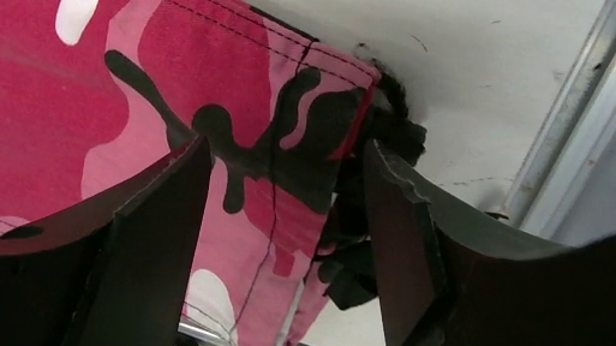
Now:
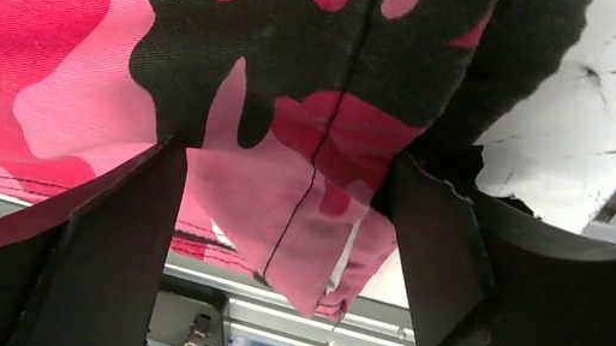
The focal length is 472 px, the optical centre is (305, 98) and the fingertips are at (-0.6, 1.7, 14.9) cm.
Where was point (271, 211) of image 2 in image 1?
[242, 271]
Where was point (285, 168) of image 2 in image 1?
[251, 239]
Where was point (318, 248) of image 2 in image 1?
[275, 298]
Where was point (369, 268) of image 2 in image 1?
[309, 317]
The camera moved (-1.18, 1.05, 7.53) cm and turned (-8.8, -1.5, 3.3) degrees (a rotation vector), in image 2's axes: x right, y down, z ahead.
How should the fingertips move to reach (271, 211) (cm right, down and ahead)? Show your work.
Same point in image 1: (242, 271)
Lens distortion: small
Without the rotation = (242, 271) rotated by (8.8, 1.5, -3.3) degrees = (265, 195)
Parallax in y = 195 − 211 = -16 px
Pixels from centre = 195 − 98 = 97 px
Depth = (focal length × move down − pixels from centre × move ahead) / parallax = (472 × 1.05 − 97 × 7.53) / (-16) = (495.6 − 730.41) / (-16) = -234.81 / (-16) = 14.7 cm
Right of the camera = (x − centre x) × depth / focal length = (271 − 305) × 14.7 / 472 = -1.1 cm
Down from the camera = (y − centre y) × depth / focal length = (211 − 98) × 14.7 / 472 = 3.5 cm
From the fingertips = (right, down, depth) − fingertips = (-1.1, 3.5, 14.7) − (-0.6, 1.7, 14.9) = (-0.5, 1.8, -0.2) cm
Between the fingers? yes
